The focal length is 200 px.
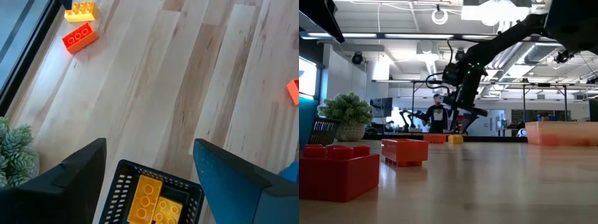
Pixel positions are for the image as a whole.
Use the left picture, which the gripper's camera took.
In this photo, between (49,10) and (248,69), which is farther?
(49,10)

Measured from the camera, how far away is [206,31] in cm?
36.3

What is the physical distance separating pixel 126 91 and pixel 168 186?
171mm

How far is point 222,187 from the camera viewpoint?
3.22 inches

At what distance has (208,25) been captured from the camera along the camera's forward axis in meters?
0.37

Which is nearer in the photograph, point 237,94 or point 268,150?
point 268,150

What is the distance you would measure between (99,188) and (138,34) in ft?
1.15

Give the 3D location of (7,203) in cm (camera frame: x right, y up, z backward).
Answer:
(-2.5, -1.6, -3.3)

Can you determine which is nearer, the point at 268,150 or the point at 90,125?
the point at 268,150

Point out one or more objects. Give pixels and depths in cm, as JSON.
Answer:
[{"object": "black perforated plastic basket", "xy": [174, 192], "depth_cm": 28.9}]

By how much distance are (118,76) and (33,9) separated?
1904 millimetres

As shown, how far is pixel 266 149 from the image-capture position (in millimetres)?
291

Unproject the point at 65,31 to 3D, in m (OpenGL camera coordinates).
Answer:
(-0.183, 0.175, -0.425)

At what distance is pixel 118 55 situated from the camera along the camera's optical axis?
0.38m

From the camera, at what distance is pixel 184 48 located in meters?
0.36

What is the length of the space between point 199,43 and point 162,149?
0.19 m

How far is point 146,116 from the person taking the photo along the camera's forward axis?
33.8 centimetres

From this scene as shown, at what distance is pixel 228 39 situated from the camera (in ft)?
1.15
